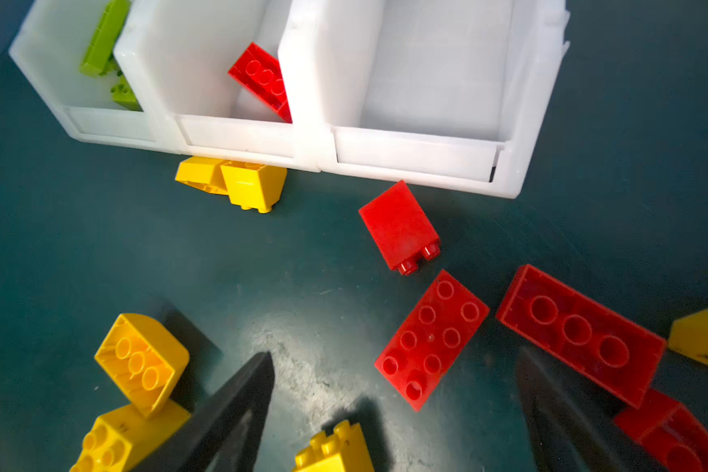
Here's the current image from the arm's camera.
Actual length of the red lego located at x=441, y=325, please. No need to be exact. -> 64mm.
